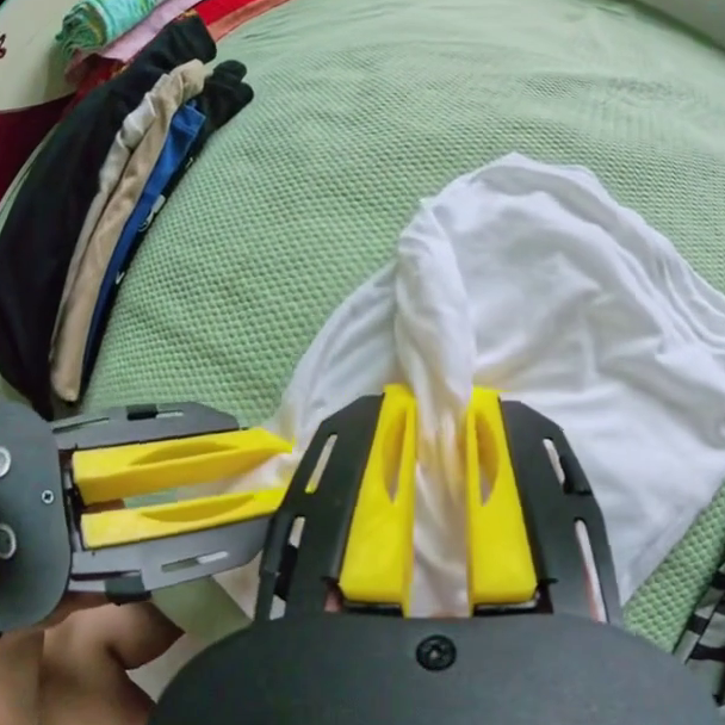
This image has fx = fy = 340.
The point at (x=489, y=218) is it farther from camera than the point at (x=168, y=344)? no
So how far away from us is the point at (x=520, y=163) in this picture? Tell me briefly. Looks like 7.3 inches.
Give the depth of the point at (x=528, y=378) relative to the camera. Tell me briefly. 6.4 inches or so.
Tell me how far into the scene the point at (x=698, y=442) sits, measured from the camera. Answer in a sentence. It's 4.6 inches away.
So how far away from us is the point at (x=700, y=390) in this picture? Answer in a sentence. It's roughly 4.6 inches from the lens.
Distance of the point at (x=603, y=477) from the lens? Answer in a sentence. I'd say 5.0 inches.
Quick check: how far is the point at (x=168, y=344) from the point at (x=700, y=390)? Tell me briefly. ~14.5 inches
